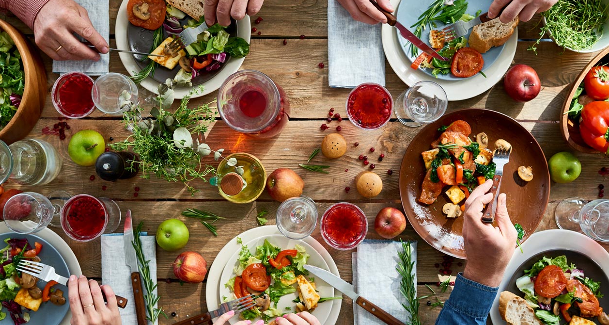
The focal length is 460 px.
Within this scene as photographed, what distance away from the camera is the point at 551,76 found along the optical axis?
2.35m

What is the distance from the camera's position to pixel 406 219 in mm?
2301

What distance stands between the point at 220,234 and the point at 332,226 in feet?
1.87

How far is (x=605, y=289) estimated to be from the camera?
2300mm

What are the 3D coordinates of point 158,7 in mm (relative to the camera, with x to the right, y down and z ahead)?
(-700, -743, 2167)

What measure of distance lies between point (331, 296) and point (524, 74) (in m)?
1.42

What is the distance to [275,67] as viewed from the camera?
2298 mm

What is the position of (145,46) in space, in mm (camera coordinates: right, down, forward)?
(-775, -561, 2202)

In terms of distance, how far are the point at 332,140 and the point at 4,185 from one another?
5.43 feet

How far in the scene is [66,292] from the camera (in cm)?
225

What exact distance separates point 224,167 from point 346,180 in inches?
24.5

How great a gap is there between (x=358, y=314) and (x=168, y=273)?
972mm

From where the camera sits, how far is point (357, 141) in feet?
7.63

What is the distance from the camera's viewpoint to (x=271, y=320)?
7.33ft

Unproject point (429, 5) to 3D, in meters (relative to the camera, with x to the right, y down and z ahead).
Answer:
(0.62, -0.77, 2.24)

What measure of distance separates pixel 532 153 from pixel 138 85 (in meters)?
1.96

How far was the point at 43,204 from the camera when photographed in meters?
2.15

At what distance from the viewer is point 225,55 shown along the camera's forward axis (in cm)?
219
